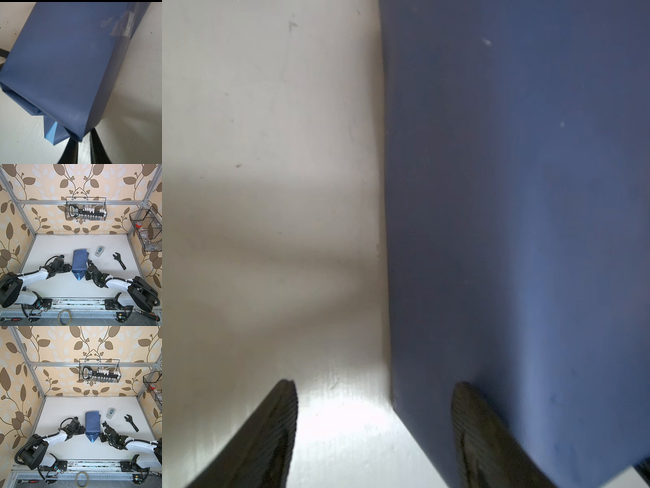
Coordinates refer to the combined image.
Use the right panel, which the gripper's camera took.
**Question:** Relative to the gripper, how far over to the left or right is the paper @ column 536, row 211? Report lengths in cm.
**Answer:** About 5.3 centimeters right.

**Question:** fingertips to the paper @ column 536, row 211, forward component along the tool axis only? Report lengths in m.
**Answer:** I'd say 0.022 meters.

